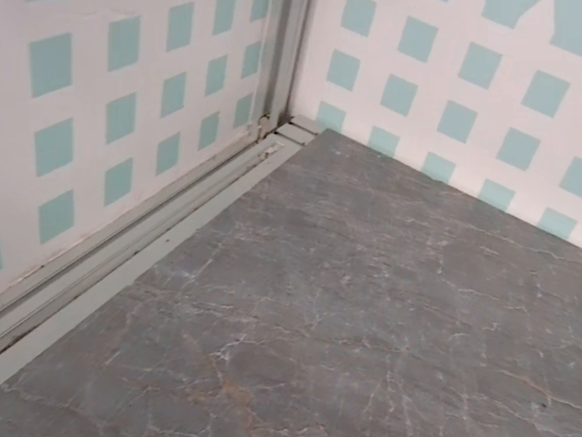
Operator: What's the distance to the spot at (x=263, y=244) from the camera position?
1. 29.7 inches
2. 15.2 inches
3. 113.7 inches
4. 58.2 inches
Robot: 2
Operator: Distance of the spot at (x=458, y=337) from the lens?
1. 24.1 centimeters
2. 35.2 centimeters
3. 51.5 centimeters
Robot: 2
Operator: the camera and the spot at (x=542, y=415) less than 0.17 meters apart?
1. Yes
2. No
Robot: 2
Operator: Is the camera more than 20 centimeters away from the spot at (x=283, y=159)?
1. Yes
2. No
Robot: 1
